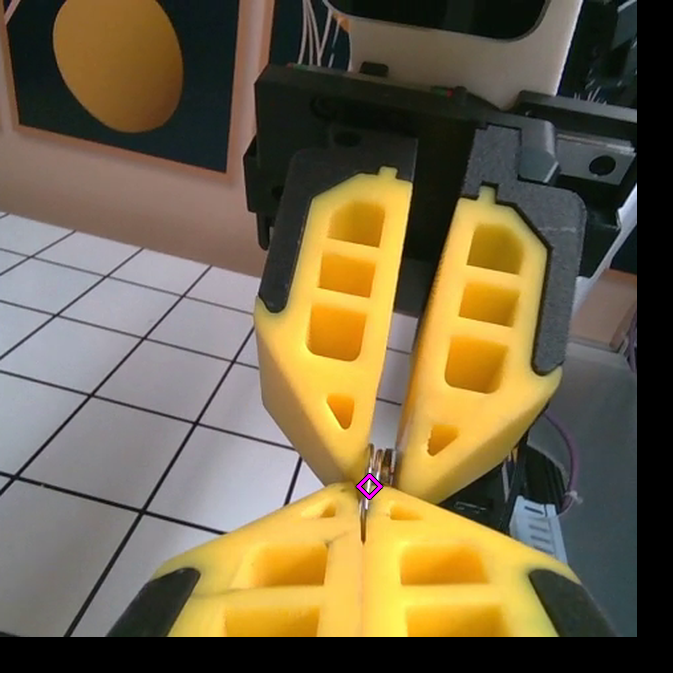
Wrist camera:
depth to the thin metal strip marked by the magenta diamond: 8.7 cm
